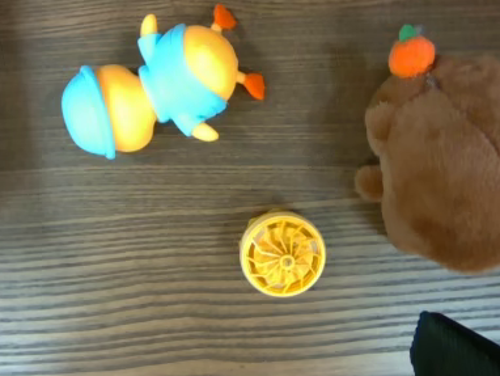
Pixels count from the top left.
When listing objects in order starting from the image's right edge, does the brown plush come before or after the gripper? Answer: Before.
Would a gripper entering from the left border of the photo reach the brown plush sooner than one entering from the right border? Answer: No.
From the camera's view, can you rule out the yellow disc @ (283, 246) being to the left of the blue-and-orange duck toy? Answer: Yes.
A guess about which side of the blue-and-orange duck toy the yellow disc is on turned out incorrect. Which side was guessed, right or left? Answer: Left.
